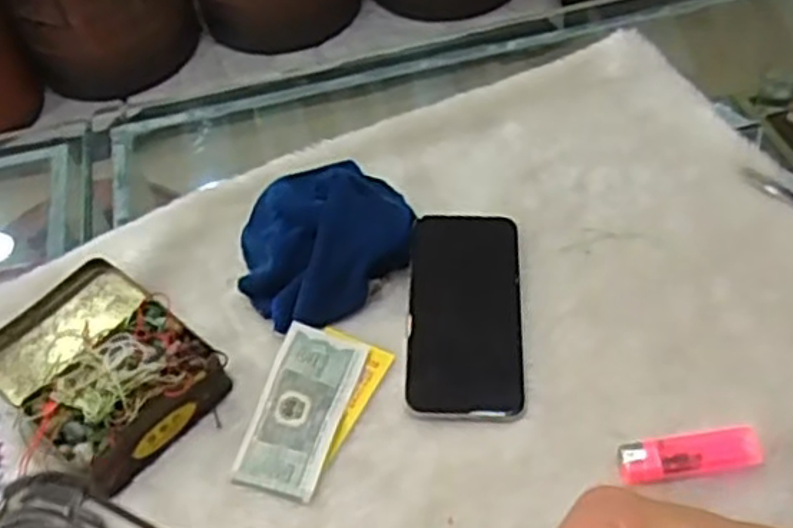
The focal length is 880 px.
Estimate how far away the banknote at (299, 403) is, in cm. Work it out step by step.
Endpoints: (330, 332), (268, 493)
Physical size ≈ 10.9 cm
Size in the image = √((330 − 268)² + (493 − 332)²) = 173 px
Depth = focal length × physical size / size in the image = 880 × 10.9 / 173 = 55.4 cm
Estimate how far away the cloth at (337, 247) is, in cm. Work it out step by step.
Endpoints: (240, 244), (411, 244)
Physical size ≈ 12.1 cm
Size in the image = 411 − 240 = 171 px
Depth = focal length × physical size / size in the image = 880 × 12.1 / 171 = 62.3 cm
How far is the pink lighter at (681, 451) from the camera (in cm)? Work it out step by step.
Endpoints: (618, 468), (762, 445)
Physical size ≈ 8.6 cm
Size in the image = √((762 − 618)² + (468 − 445)²) = 146 px
Depth = focal length × physical size / size in the image = 880 × 8.6 / 146 = 51.8 cm
